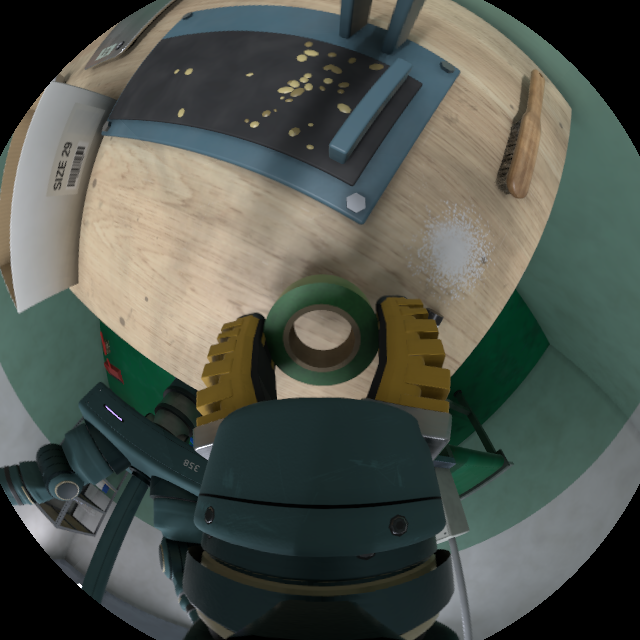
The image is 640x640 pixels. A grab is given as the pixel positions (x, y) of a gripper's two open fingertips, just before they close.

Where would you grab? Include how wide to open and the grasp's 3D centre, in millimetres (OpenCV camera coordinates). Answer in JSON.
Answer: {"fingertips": [[347, 98], [393, 122]], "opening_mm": 35, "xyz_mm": [34, -141, 93]}

